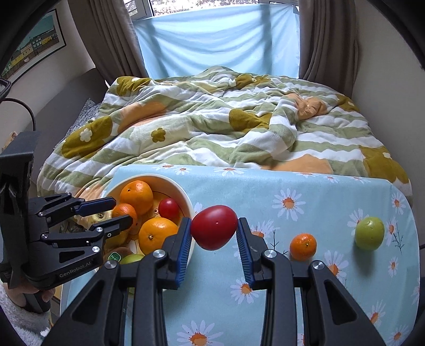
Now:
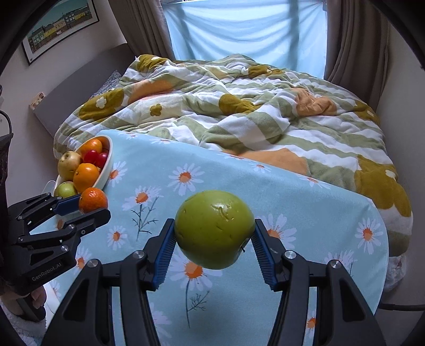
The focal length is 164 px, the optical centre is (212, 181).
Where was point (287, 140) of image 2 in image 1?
[301, 145]
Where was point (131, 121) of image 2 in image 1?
[130, 152]
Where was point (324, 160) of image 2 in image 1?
[338, 157]
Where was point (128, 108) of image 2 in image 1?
[122, 138]
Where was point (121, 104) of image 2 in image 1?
[110, 134]
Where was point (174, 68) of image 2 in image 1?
[164, 87]
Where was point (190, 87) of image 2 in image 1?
[185, 106]
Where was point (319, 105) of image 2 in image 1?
[313, 107]
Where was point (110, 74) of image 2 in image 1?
[84, 103]
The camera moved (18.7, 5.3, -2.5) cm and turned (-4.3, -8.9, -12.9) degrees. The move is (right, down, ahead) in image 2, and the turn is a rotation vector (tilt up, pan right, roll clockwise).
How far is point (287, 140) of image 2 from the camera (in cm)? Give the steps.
Match in image 1: (301, 145)
Lens distortion: too large to triangulate
Estimated depth ≈ 49.8 cm
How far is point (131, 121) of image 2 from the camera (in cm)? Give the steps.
Match in image 1: (130, 152)
Lens distortion: too large to triangulate
Estimated depth ≈ 69.6 cm
